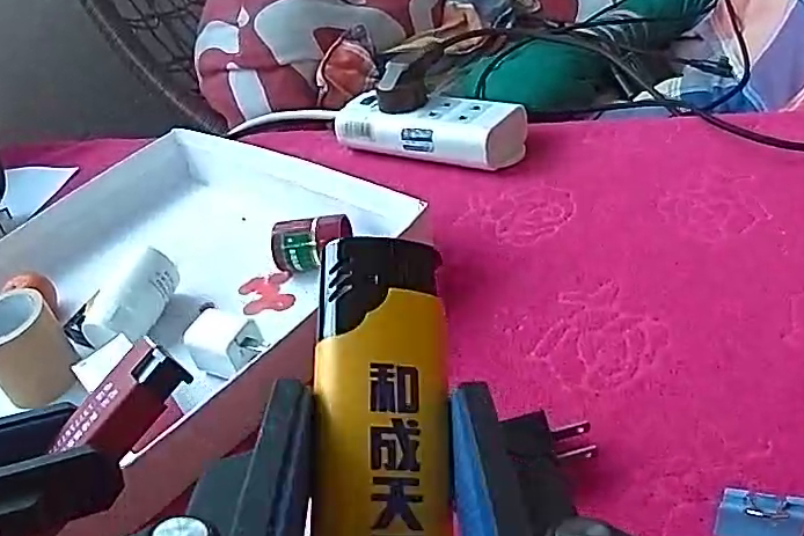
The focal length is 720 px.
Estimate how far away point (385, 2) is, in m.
0.684
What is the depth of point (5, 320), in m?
0.362
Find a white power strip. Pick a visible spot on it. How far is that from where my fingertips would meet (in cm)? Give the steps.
Where the fingertips would meet: pixel (384, 411), depth ≈ 12.9 cm
White power strip: pixel (432, 130), depth ≈ 46.0 cm
Ahead = object depth - fingertip depth = 46.0 - 12.9 = 33.1 cm
Right of the fingertips ≈ 3.4 cm
Down from the fingertips ≈ -9.1 cm
Straight-line distance = sqrt(ahead^2 + right^2 + down^2) = sqrt(33.1^2 + 3.4^2 + (-9.1)^2) = 34.5 cm
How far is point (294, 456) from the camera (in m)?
0.098
